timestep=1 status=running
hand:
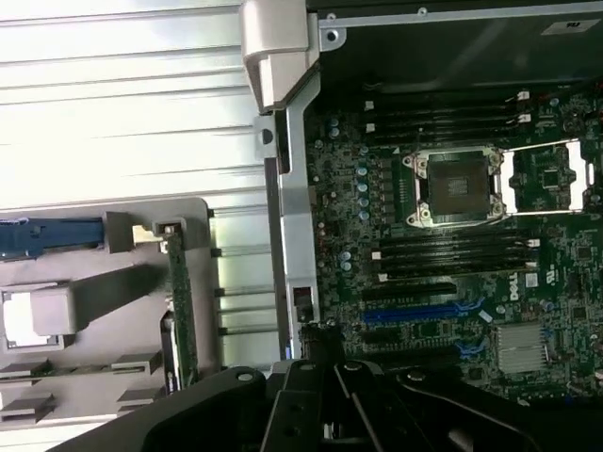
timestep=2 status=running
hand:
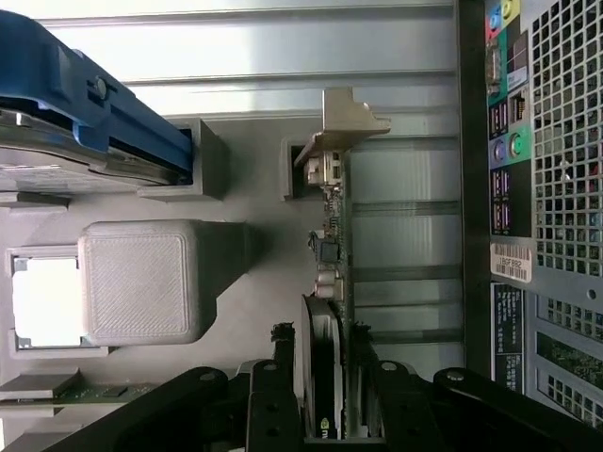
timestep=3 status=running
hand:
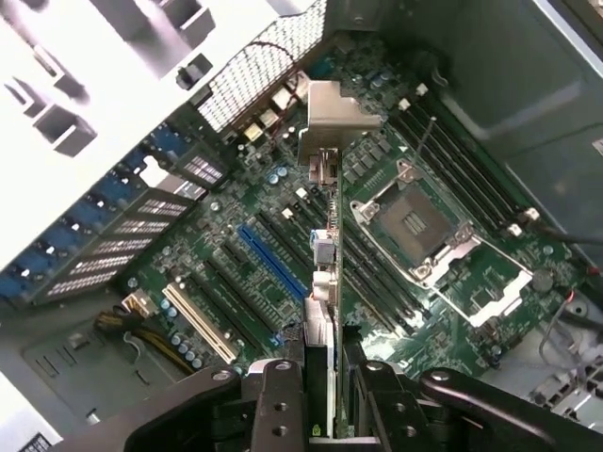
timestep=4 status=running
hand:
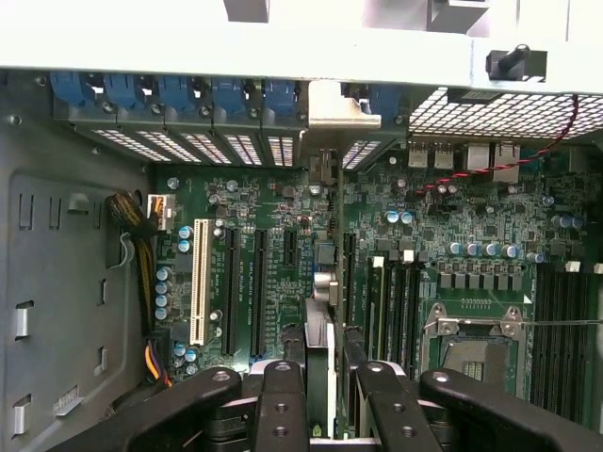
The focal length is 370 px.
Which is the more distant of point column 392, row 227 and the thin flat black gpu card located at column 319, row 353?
My answer is point column 392, row 227.
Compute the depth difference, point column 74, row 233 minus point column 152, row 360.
-5.5 cm.
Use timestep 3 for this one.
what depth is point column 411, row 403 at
The camera is 8.5 cm from point column 411, row 403.
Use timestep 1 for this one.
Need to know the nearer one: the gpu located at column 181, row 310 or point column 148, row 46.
I'd say the gpu located at column 181, row 310.
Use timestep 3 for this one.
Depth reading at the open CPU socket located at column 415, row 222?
About 32.9 cm.
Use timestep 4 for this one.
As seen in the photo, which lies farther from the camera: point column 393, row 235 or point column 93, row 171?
It would be point column 393, row 235.
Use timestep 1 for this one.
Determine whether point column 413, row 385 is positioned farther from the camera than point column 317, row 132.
no
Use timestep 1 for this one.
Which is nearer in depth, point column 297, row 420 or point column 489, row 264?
Point column 297, row 420 is closer.
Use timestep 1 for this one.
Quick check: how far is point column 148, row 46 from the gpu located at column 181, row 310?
I'd say 26.2 cm.
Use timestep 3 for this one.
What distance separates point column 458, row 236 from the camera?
Roughly 32.6 cm from the viewpoint.
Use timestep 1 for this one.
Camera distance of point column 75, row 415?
Roughly 36.8 cm.
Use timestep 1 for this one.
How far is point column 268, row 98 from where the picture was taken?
Its depth is about 20.8 cm.
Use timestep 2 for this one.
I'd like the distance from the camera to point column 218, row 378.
Looks like 9.9 cm.
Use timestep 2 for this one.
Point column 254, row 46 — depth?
That's 22.7 cm.
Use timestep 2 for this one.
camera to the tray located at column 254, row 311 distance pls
It's roughly 22.6 cm from the lens.
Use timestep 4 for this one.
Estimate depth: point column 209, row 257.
25.6 cm, roughly.
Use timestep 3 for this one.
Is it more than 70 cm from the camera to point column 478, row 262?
no
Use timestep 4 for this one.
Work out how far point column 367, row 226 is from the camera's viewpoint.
26.6 cm.
